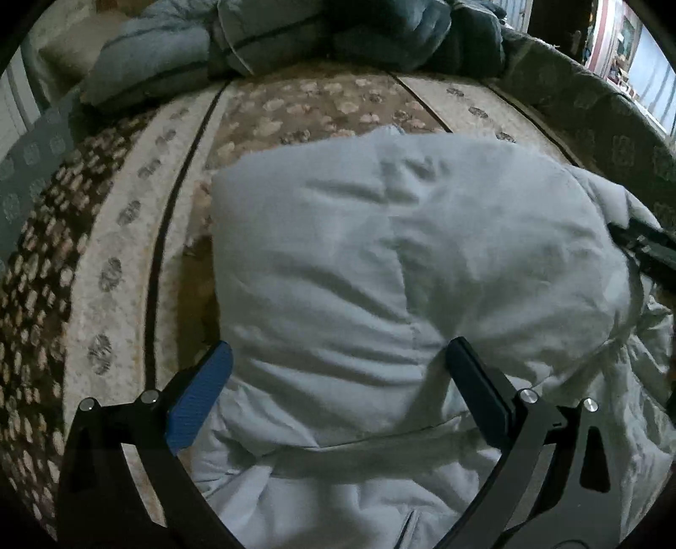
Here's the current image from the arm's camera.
1. Which of the surface at x=146, y=277 and the surface at x=377, y=194 is at the greater distance from the camera?
the surface at x=146, y=277
2. Distance of the surface at x=437, y=420 from the lens?
approx. 4.0 inches
3. Compute the norm of the vector from the surface at x=363, y=370 to the surface at x=245, y=394.
approx. 2.4 inches
4. Distance of the surface at x=271, y=481 from the lens?
approx. 4.5 inches
5. How far is the surface at x=393, y=464 from me, looking through this camera?
approx. 4.5 inches
6. What's the depth of the surface at x=363, y=370 in this frame?
approx. 4.3 inches
7. How far does the surface at x=245, y=394 lie from the point of view of this shot?
approx. 4.5 inches
